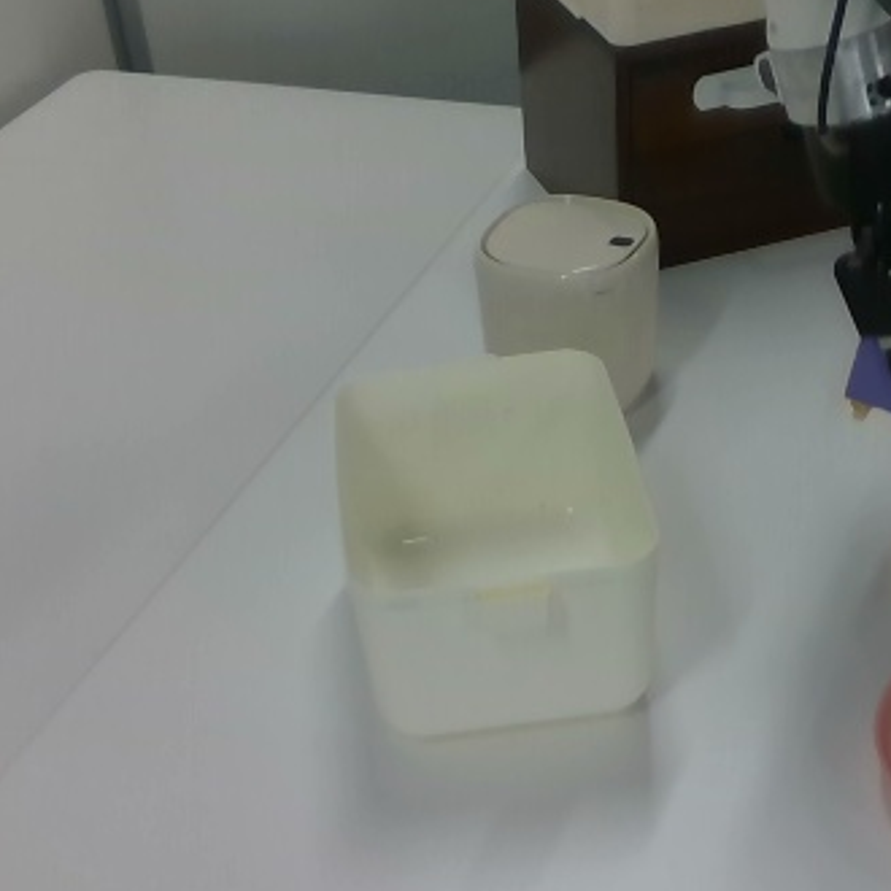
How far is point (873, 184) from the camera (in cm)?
96.6
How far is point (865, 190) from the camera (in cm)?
97.0
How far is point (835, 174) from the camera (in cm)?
97.4
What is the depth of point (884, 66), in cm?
92.6
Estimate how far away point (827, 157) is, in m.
0.97
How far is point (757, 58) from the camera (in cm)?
102.9
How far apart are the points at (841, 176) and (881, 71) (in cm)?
7.0
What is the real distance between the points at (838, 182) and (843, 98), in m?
0.06
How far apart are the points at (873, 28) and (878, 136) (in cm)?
6.3
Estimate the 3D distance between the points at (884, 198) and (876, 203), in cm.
0.6
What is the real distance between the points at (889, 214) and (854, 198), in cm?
2.6
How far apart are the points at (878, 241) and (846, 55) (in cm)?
11.6
